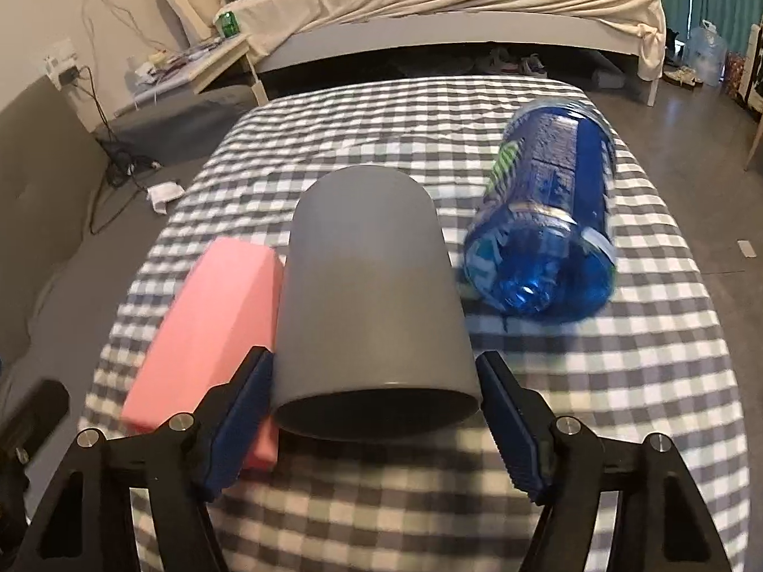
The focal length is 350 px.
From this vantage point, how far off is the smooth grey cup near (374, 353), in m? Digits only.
0.089
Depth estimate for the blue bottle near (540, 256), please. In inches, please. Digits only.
4.7
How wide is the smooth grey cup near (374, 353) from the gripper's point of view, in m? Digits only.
0.061
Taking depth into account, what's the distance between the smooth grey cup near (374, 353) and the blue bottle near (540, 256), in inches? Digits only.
2.9
